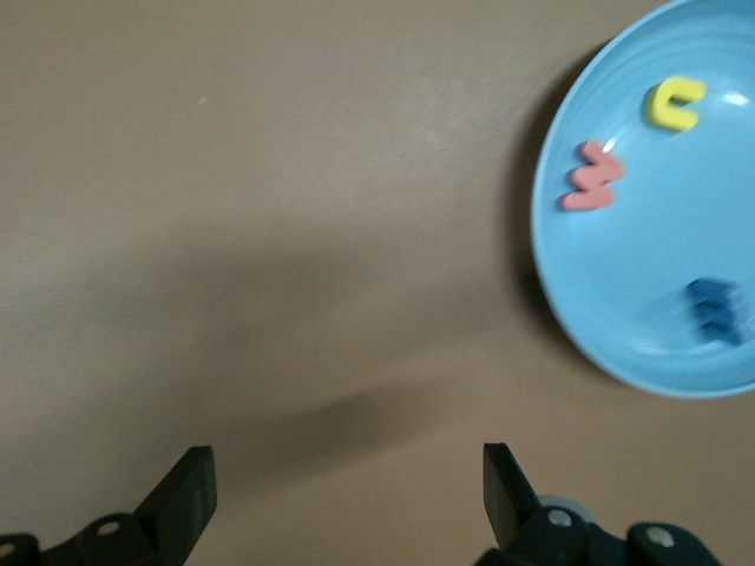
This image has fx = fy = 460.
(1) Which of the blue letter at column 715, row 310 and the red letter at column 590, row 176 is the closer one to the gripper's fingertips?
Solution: red letter
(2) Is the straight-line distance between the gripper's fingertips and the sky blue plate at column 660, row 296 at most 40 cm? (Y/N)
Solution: Y.
